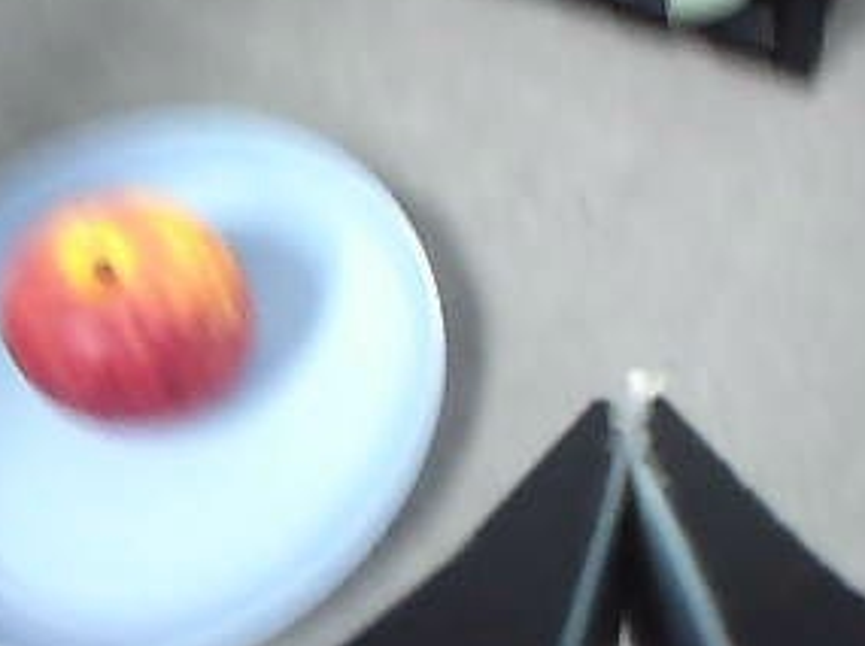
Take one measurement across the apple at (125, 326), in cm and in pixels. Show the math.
Actual span ≈ 7.2 cm
Edges: (125, 192), (125, 420)
Apparent span = 420 - 192 = 228 px
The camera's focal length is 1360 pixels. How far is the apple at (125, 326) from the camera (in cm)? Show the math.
Distance from the camera = focal length · actual span / apparent span = 1360 · 7.2 / 228 = 42.9 cm
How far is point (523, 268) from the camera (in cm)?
50.7
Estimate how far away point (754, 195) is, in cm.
51.9
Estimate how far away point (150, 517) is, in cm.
46.1
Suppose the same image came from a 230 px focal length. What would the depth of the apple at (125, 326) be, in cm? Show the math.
Distance from the camera = focal length · actual span / apparent span = 230 · 7.2 / 228 = 7.3 cm
